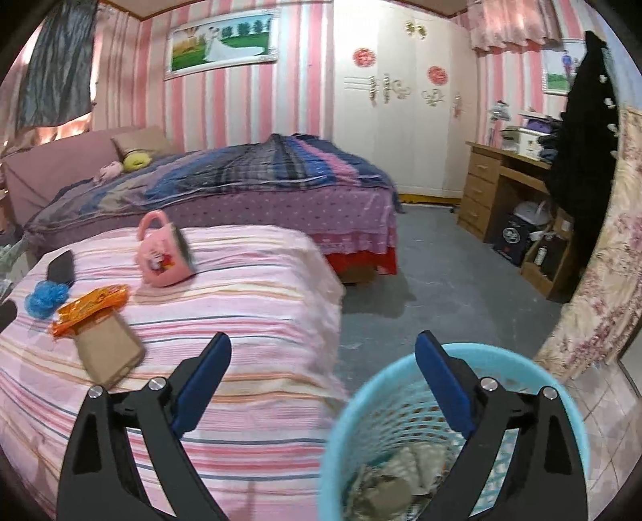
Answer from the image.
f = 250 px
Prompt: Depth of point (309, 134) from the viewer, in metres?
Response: 2.436

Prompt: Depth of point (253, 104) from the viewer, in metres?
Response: 2.194

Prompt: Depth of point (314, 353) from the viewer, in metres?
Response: 0.238

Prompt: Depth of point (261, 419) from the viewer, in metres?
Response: 0.152

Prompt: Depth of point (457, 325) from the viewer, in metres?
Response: 0.885

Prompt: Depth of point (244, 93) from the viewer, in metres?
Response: 2.112

